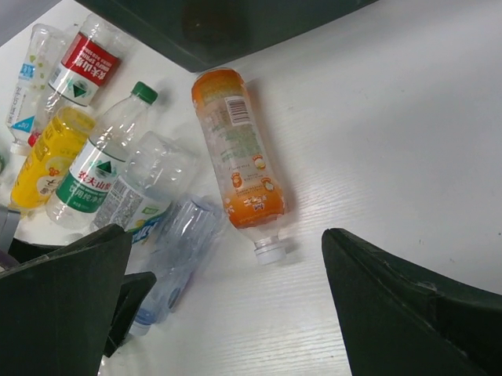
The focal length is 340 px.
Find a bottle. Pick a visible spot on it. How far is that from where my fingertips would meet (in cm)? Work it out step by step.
Where the fingertips would meet: pixel (224, 228), depth ~ 14.9 cm
Bottle: pixel (77, 200), depth ~ 45.2 cm
Ahead = object depth - fingertip depth = 45.2 - 14.9 = 30.3 cm
Right of the fingertips ~ -20.3 cm
Down from the fingertips ~ 0.0 cm
Distance = sqrt(ahead**2 + right**2 + down**2) = sqrt(30.3**2 + (-20.3)**2 + 0.0**2) = 36.5 cm
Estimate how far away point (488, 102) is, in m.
0.31
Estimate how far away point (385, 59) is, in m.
0.36
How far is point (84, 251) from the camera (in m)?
0.10
